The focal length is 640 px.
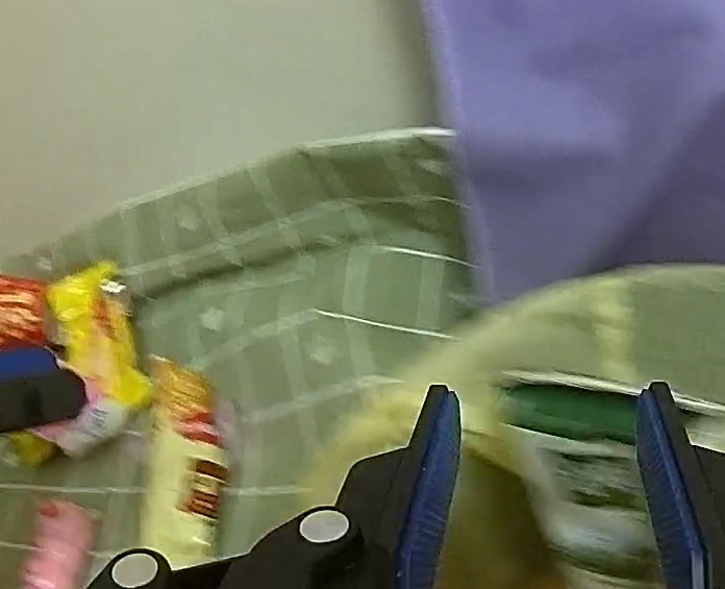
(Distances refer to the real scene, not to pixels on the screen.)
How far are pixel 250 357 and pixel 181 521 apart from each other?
0.119 m

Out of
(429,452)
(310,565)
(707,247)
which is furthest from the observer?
(707,247)

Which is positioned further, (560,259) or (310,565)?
(560,259)

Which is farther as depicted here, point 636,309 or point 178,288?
point 178,288

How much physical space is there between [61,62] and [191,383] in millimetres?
257

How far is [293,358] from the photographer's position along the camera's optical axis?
39.0cm

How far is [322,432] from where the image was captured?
0.370 m

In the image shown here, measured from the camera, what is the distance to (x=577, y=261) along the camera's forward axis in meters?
0.307

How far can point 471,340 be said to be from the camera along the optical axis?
0.245 meters

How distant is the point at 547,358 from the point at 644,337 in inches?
1.53

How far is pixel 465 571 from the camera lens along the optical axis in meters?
0.237

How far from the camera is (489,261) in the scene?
0.335 m

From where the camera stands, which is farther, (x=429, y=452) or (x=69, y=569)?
(x=69, y=569)

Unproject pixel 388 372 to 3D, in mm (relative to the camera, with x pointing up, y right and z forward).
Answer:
(-44, 14, 366)

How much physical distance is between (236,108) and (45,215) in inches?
8.53

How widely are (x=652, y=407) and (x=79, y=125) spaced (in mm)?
479

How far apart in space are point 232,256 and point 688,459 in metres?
0.386

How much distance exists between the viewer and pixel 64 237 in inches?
20.31

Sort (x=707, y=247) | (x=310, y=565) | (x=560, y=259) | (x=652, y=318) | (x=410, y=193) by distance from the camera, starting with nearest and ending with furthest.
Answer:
(x=310, y=565), (x=652, y=318), (x=707, y=247), (x=560, y=259), (x=410, y=193)

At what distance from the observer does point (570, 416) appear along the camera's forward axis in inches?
7.31

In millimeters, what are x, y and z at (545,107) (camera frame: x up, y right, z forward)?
(94, 90, 305)

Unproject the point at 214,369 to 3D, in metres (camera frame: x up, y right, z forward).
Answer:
(-0.051, -0.104, 0.435)

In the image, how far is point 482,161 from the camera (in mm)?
324
